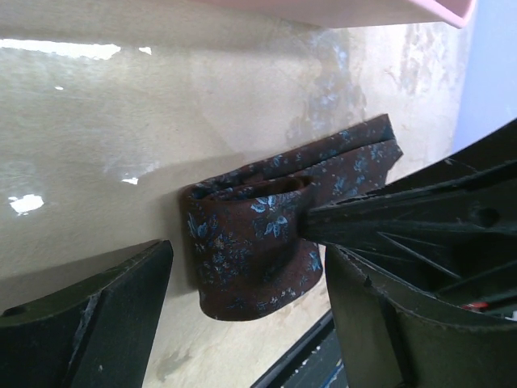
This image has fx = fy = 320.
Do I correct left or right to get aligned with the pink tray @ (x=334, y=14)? right
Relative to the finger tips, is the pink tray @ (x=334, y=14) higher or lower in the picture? higher
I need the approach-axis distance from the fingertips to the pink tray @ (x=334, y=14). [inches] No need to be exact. 4
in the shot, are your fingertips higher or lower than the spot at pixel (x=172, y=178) lower
